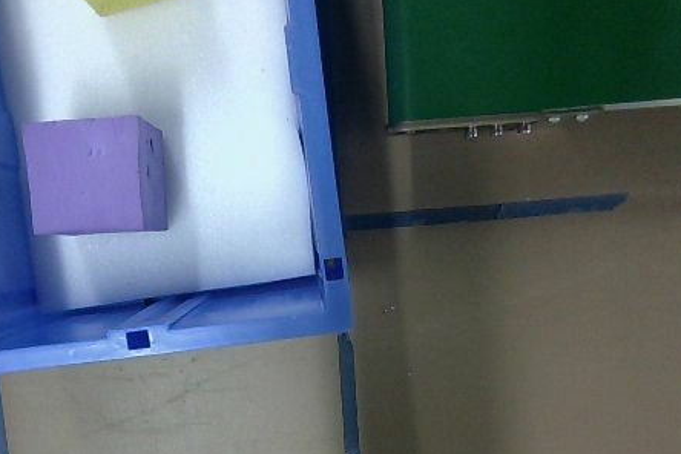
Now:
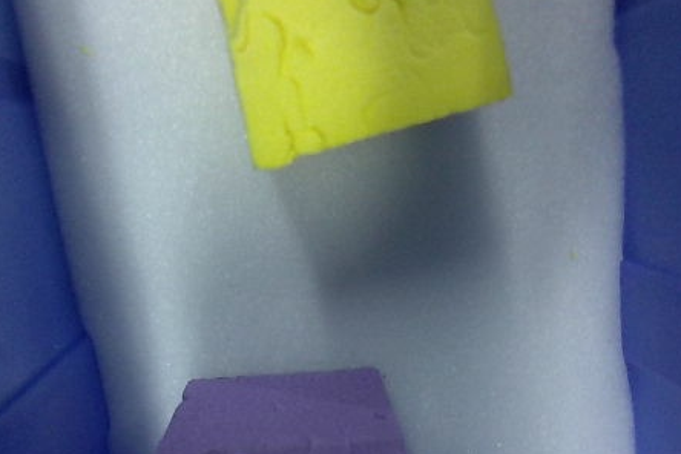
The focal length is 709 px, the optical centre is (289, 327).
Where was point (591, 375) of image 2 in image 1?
[272, 136]
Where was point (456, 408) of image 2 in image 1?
[201, 153]
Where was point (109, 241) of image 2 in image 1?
[20, 56]
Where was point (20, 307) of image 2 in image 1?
out of view
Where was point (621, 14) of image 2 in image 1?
out of view
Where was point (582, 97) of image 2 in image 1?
out of view
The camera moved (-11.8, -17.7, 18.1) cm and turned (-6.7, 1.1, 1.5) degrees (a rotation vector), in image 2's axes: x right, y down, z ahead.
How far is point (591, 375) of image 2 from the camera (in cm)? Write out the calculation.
Same point in image 1: (272, 136)
Lens distortion: small
Corrected for the turn = (272, 136) rotated by (6.7, -1.1, -1.5) degrees = (251, 44)
Disparity in x = 251 - 591 = -340 px
Pixels from centre = 251 - 289 = -38 px
Depth = (focal length * move right - pixels from centre * move ahead) / disparity = (709 * (-11.8) - (-38) * 18.1) / (-340) = (-8366.2 - (-687.8)) / (-340) = -7678.4 / (-340) = 22.6 cm
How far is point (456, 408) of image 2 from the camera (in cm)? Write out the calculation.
Same point in image 1: (201, 153)
Lens distortion: small
Corrected for the turn = (201, 153) rotated by (6.7, -1.1, -1.5) degrees = (178, 64)
Disparity in y = 64 - 408 = -344 px
Pixels from centre = 64 - 327 = -263 px
Depth = (focal length * move down - pixels from centre * move ahead) / disparity = (709 * (-17.7) - (-263) * 18.1) / (-344) = (-12549.3 - (-4760.3)) / (-344) = -7789 / (-344) = 22.6 cm
